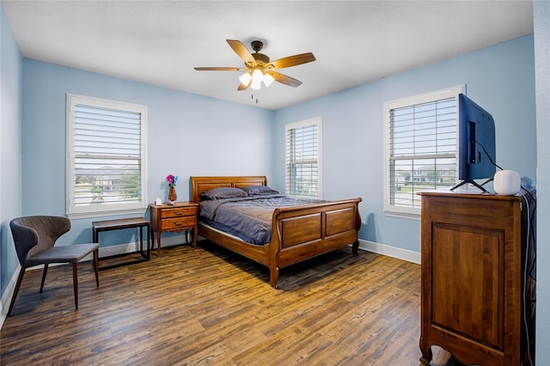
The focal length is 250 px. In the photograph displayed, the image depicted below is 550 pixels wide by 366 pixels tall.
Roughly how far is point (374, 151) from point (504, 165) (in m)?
1.55

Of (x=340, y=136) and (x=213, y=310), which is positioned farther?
(x=340, y=136)

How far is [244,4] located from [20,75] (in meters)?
2.95

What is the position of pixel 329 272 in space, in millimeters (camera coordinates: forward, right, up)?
(3107, 680, -1119)

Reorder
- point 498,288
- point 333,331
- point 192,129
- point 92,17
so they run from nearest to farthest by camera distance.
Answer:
point 498,288 < point 333,331 < point 92,17 < point 192,129

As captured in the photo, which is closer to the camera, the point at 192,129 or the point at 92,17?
the point at 92,17

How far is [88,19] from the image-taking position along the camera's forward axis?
2.38m

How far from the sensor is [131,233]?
387cm

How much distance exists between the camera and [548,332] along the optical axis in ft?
3.37

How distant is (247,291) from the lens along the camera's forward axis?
261 cm

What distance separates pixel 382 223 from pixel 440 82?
6.79 ft

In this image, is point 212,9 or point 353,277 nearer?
point 212,9

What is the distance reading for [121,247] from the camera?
379cm

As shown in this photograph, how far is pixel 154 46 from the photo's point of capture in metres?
2.87

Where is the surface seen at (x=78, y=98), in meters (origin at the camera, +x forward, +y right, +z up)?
(3.48, -2.74, 1.18)

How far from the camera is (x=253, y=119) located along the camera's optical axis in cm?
542

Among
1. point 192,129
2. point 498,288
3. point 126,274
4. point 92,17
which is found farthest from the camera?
point 192,129

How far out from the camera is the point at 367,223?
403 cm

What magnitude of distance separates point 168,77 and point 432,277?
4.08m

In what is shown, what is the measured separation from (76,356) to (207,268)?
5.41 ft

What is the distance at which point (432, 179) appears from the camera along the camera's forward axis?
3338 mm

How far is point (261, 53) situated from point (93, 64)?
2.33m

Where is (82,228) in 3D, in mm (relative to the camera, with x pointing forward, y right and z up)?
(3504, -2712, -634)
